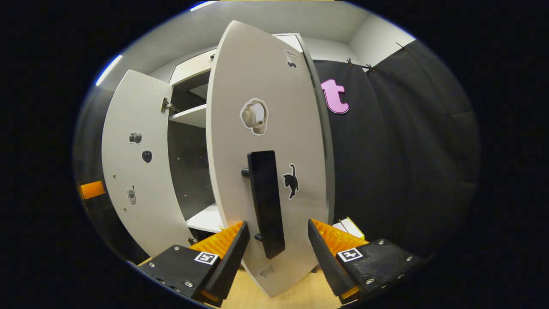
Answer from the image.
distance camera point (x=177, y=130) 441 mm
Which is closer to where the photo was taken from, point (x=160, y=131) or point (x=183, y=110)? point (x=160, y=131)
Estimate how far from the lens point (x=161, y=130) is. 344 mm
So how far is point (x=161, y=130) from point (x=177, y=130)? 98 mm
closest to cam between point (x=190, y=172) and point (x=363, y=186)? point (x=190, y=172)
